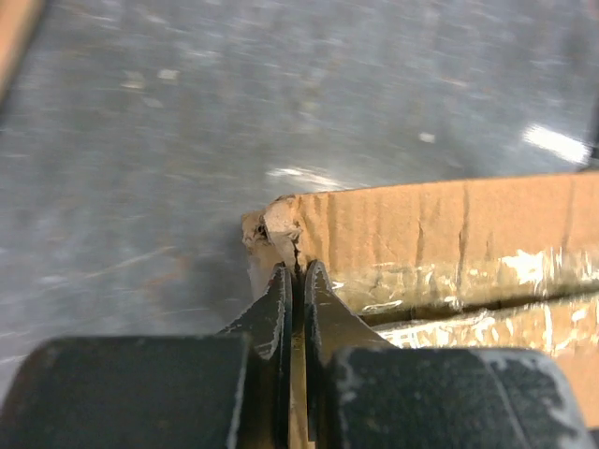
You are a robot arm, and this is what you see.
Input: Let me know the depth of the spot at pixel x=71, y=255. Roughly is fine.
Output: Around 24 centimetres
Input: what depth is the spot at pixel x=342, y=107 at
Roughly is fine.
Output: Around 28 centimetres
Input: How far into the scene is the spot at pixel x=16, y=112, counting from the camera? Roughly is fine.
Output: Around 24 centimetres
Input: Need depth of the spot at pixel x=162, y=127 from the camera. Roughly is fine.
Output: Around 26 centimetres
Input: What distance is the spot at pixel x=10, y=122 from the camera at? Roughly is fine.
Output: Around 24 centimetres
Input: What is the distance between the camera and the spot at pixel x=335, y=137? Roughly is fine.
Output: Around 28 centimetres
